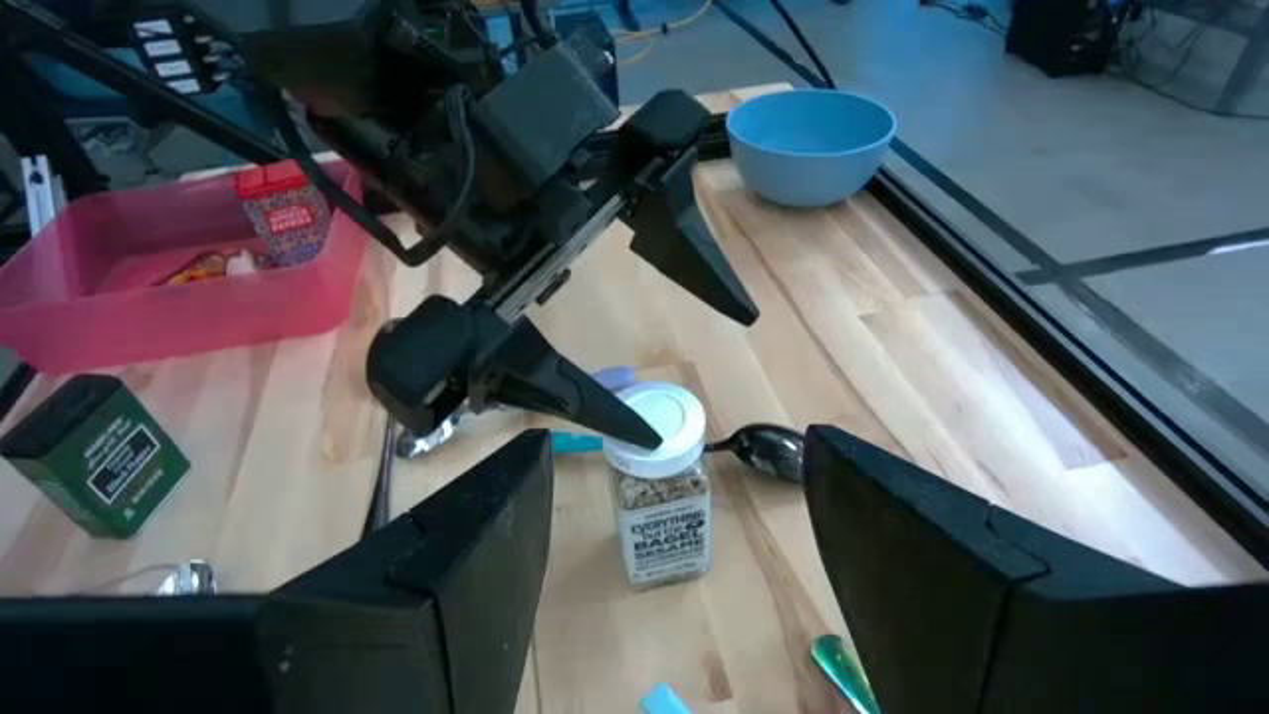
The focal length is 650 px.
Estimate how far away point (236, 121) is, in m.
0.582
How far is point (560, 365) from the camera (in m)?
0.245
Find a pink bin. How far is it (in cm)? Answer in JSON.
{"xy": [90, 318], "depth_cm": 46.5}
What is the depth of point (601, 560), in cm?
34.7
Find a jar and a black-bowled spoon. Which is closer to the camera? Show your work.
Jar: at (659, 476), depth ≈ 26.6 cm
Black-bowled spoon: at (764, 445), depth ≈ 37.2 cm
Compare the depths: 26.6 < 37.2
Closer: jar
